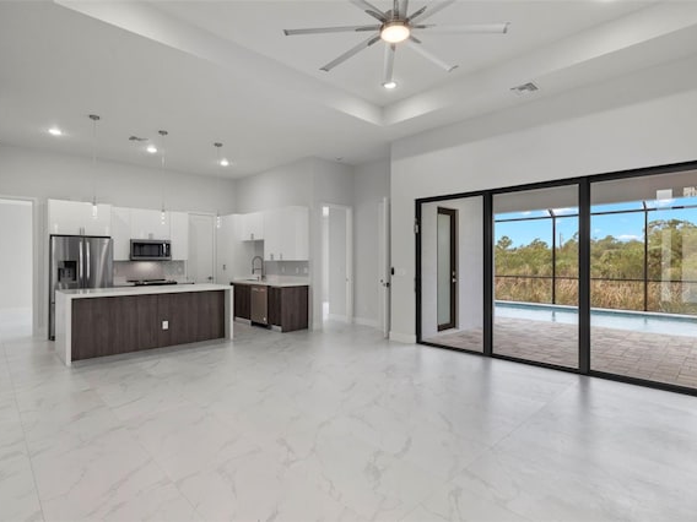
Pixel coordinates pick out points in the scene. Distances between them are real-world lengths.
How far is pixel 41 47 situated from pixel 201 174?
5.09m

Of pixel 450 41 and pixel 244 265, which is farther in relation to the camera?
pixel 244 265

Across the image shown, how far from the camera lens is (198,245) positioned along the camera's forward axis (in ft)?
27.6

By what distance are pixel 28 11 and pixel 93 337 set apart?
350 cm

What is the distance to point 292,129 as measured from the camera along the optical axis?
5.56m

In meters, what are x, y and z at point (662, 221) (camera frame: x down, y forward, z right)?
(-0.39, 3.80, 3.11)

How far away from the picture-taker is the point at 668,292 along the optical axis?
12.4 ft

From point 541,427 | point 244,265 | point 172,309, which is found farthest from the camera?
point 244,265

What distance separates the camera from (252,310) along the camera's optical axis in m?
7.44

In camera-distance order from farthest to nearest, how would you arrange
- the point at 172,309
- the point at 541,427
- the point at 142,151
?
1. the point at 142,151
2. the point at 172,309
3. the point at 541,427

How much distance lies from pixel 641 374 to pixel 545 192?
7.25 feet

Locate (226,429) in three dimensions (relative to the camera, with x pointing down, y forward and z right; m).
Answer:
(1.25, 2.89, -0.90)

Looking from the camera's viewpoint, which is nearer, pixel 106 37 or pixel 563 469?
pixel 563 469

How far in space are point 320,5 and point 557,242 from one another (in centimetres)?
355

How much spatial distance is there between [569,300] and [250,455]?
12.4 ft

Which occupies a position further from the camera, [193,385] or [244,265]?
[244,265]

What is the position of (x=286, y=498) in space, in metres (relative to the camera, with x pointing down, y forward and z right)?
(1.25, 2.05, -0.33)

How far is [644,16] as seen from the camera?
3294mm

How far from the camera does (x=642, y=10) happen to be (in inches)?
130

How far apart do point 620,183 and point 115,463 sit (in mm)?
5006

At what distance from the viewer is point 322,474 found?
7.47 feet

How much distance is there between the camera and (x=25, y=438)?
2769mm

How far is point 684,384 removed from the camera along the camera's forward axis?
11.9 feet
